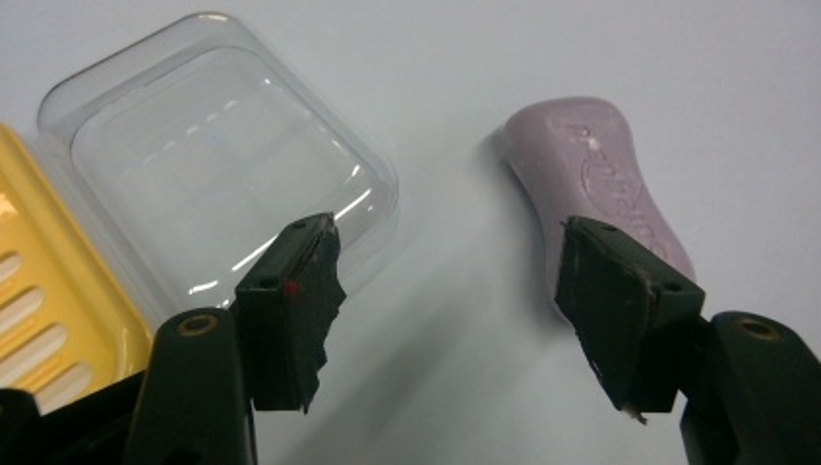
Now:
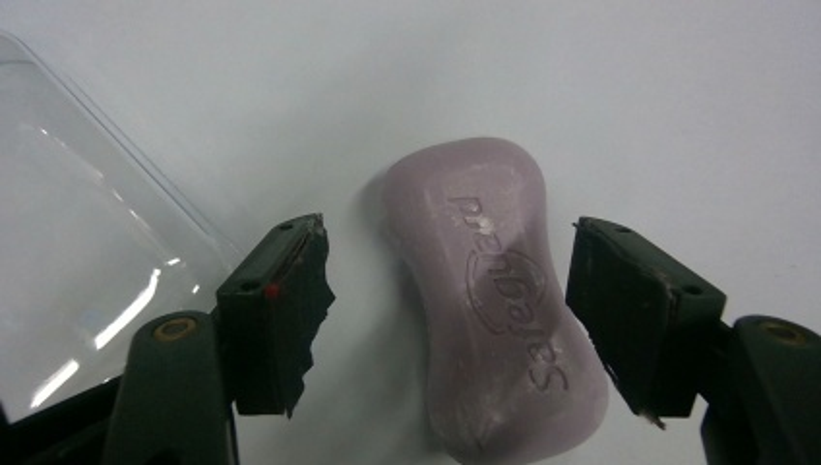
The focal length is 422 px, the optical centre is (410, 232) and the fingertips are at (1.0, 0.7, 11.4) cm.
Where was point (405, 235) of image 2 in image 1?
[529, 154]
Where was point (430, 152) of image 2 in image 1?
[546, 102]
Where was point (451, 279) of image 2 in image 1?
[568, 178]
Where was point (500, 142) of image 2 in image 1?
[598, 99]
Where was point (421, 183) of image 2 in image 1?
[542, 115]
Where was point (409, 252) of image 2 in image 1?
[531, 168]
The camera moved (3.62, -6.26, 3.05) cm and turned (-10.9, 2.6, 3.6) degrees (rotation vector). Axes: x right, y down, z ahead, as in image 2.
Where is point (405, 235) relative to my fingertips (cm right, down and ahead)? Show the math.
In image 1: (529, 154)
Lens distortion: small
With the camera's turn undone = (529, 154) rotated by (10.9, -2.6, -3.6) degrees = (507, 61)
Shift in y = 61 - 235 = -174 px
Pixels from centre = 61 - 232 = -171 px
Depth = (focal length * move down - pixels from centre * move ahead) / shift = (422 * (-6.26) - (-171) * 3.05) / (-174) = (-2641.72 - (-521.55)) / (-174) = -2120.17 / (-174) = 12.2 cm
Right of the camera = (x - centre x) * depth / focal length = (405 - 410) * 12.2 / 422 = -0.1 cm
Down from the camera = (y - centre y) * depth / focal length = (235 - 232) * 12.2 / 422 = 0.1 cm
Offset = (right, down, depth) - fingertips = (-0.1, 0.1, 12.2) - (1.0, 0.7, 11.4) = (-1.1, -0.6, 0.8) cm
If I closed now, would that point be between the fingertips? maybe
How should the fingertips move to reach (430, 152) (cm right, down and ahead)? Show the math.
In image 1: (546, 102)
Lens distortion: small
With the camera's turn undone = (546, 102) rotated by (10.9, -2.6, -3.6) degrees = (524, 1)
Shift in y = 1 - 152 = -151 px
Pixels from centre = 1 - 232 = -231 px
Depth = (focal length * move down - pixels from centre * move ahead) / shift = (422 * (-6.26) - (-231) * 3.05) / (-151) = (-2641.72 - (-704.55)) / (-151) = -1937.17 / (-151) = 12.8 cm
Right of the camera = (x - centre x) * depth / focal length = (430 - 410) * 12.8 / 422 = 0.6 cm
Down from the camera = (y - centre y) * depth / focal length = (152 - 232) * 12.8 / 422 = -2.4 cm
Offset = (right, down, depth) - fingertips = (0.6, -2.4, 12.8) - (1.0, 0.7, 11.4) = (-0.4, -3.1, 1.4) cm
If I closed now, would that point be between the fingertips? no
